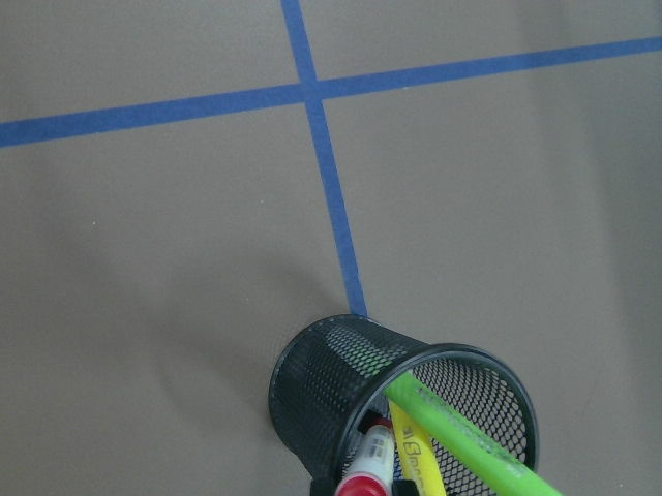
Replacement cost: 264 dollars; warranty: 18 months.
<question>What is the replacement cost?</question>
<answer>264 dollars</answer>
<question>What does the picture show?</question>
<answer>A black mesh holder with green, yellow, and white-and-red items in it stands on a grey surface marked with blue lines.</answer>
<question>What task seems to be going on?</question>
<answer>The gripper seems to be putting a marker-like item into a mesh holder or taking one out.</answer>
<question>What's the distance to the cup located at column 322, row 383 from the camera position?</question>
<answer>20.6cm</answer>
